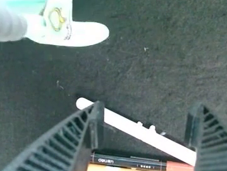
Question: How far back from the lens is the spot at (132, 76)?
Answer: It's about 11.1 inches away.

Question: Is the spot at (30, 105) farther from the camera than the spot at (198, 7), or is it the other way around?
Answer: Farther: the spot at (30, 105)

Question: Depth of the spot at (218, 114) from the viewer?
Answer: Estimated at 10.8 inches.

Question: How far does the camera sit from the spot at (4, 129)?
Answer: It's roughly 12.3 inches from the lens.

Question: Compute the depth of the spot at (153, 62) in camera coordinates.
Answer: I'd say 10.9 inches.

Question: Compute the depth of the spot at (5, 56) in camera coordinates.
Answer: About 12.0 inches from the camera.

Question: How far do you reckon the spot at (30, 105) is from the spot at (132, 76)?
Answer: About 4.4 inches apart.

